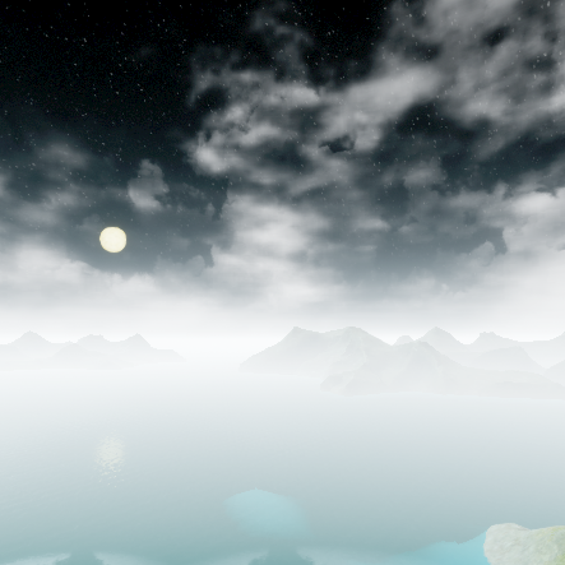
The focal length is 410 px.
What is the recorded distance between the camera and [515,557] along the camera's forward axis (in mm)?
67997

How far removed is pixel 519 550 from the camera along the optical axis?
6936 cm

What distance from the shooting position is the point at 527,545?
69000 mm

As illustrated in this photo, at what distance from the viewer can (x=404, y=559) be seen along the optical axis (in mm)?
75813
